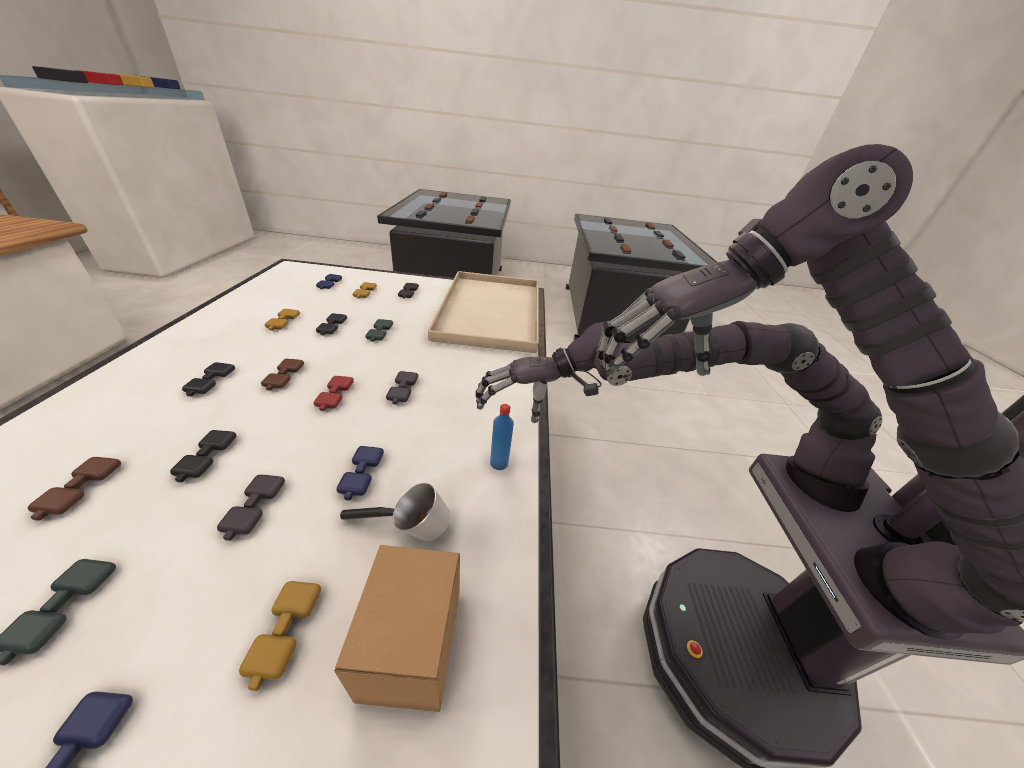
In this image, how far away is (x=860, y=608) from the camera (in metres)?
0.697

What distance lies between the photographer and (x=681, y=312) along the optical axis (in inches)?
15.64

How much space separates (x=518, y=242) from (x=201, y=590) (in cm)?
456.9

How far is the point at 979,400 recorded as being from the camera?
1.307 feet

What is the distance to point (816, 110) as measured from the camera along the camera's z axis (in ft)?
12.136

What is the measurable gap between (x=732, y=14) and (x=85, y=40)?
6166 millimetres

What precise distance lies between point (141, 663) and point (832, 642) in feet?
5.319

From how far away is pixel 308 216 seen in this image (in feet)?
15.093

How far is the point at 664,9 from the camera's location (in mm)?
3336

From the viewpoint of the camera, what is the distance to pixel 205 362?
1.242 meters

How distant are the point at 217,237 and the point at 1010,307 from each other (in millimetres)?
8161

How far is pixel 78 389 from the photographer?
3.557 feet

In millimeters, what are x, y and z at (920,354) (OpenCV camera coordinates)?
(459, -33, 409)

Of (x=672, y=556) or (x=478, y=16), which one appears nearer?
(x=672, y=556)

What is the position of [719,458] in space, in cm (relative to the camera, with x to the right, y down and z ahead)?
(125.9, 45.2, 220.9)

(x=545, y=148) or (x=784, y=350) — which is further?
(x=545, y=148)

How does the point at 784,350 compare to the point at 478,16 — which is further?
the point at 478,16

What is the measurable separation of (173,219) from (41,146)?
0.810 m

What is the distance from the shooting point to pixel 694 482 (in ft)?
6.690

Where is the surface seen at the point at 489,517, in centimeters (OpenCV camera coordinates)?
(-5.4, 32.1, 87.4)

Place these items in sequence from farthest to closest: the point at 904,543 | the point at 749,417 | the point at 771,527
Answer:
1. the point at 749,417
2. the point at 771,527
3. the point at 904,543

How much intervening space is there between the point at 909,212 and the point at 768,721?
239.04 inches

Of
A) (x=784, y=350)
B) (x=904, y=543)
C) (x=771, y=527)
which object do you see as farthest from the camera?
(x=771, y=527)
